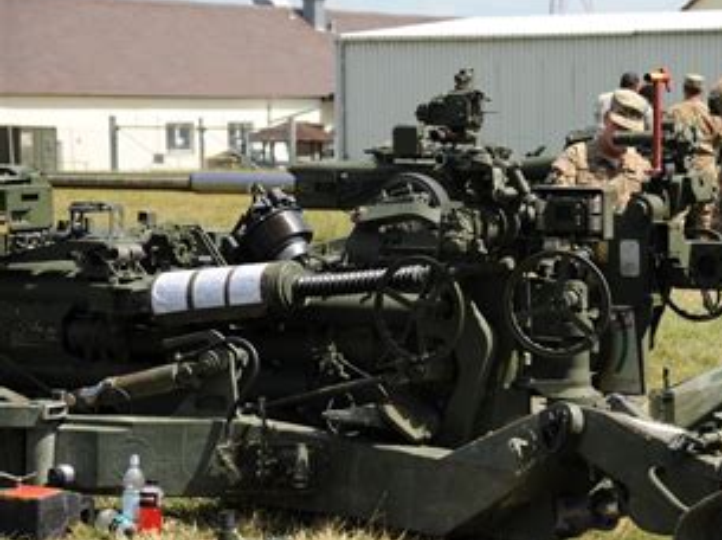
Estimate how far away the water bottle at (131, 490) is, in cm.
766.8
